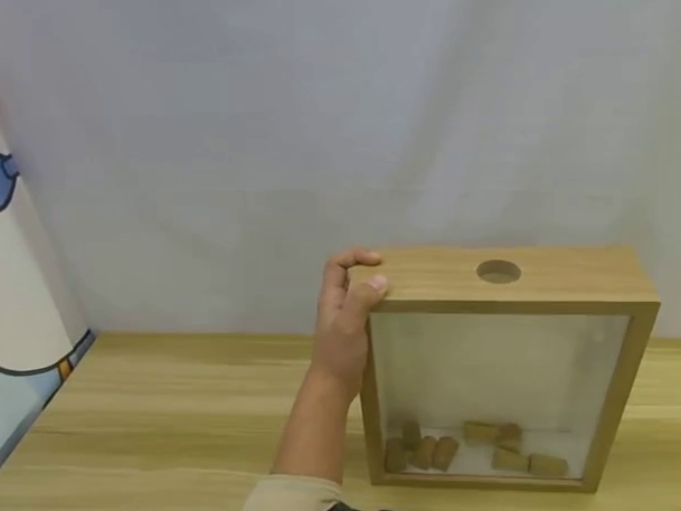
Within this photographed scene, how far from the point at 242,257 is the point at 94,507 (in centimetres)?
35.4

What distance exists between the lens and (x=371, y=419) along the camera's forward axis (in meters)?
0.515

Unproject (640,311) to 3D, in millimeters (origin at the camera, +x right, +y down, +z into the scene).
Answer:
(216, 45, 395)

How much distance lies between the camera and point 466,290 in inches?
16.38

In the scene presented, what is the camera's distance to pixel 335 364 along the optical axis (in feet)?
1.342

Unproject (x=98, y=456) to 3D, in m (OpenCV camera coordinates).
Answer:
(-0.266, 0.247, 0.643)

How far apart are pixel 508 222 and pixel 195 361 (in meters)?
0.460

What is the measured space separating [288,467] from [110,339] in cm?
53.4

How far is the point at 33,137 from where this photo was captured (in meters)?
0.695

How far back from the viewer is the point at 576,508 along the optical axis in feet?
1.705

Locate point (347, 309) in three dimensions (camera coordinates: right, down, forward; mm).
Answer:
(6, 44, 412)

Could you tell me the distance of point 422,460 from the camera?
0.569 metres

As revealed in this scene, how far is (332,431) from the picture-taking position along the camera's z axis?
398 mm

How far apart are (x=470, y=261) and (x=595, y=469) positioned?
0.269 meters

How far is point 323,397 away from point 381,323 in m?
0.169

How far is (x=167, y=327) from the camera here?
2.747 feet

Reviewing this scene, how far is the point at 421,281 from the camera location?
428mm

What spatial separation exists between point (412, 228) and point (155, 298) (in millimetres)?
383
